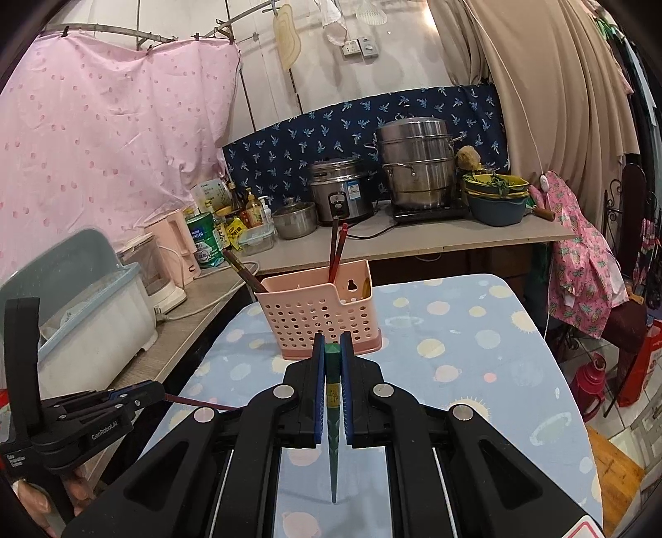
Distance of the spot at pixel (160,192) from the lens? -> Close to 31.6 in.
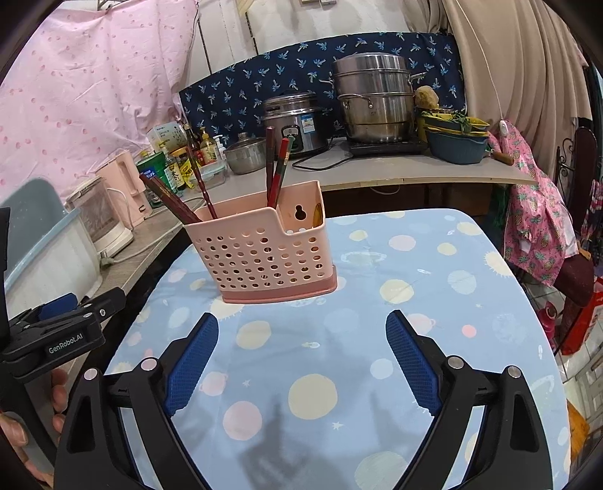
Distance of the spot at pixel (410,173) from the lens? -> Close to 21.7 in.
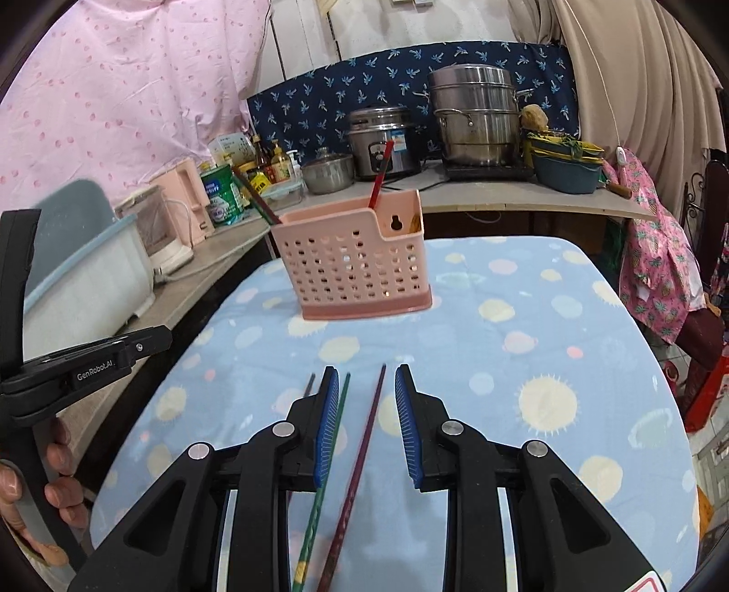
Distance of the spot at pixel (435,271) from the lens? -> Close to 17.2 in.
